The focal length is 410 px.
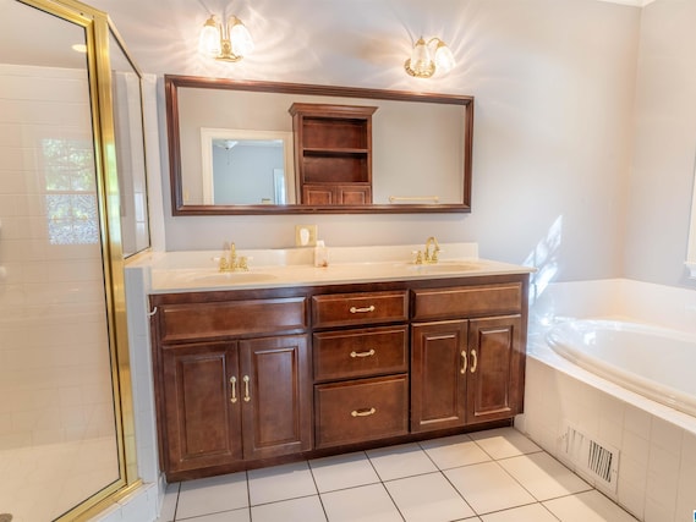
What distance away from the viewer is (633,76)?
266 centimetres

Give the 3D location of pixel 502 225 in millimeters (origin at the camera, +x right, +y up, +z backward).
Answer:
(946, 218, -2550)

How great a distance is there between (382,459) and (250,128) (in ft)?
5.71

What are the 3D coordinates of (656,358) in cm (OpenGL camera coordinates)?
(169, -54, -231)

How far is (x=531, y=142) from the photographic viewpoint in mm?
2535

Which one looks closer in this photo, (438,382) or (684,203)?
(438,382)

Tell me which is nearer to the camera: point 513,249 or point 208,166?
point 208,166

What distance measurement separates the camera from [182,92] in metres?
1.96

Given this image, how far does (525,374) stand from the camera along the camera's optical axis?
2154 mm

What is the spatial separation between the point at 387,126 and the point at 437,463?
1.74 metres

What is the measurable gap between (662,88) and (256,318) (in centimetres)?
272

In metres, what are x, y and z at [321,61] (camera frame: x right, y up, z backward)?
(-0.14, 1.05, -2.14)

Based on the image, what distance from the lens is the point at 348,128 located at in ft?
7.20

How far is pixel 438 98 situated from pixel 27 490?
104 inches

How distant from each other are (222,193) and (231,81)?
55 centimetres

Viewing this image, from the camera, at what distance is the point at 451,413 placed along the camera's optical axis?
79.7 inches

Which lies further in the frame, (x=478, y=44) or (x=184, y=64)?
(x=478, y=44)

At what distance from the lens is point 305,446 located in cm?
182

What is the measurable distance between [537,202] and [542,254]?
34 cm

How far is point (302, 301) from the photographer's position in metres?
1.76

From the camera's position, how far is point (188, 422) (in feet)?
5.47
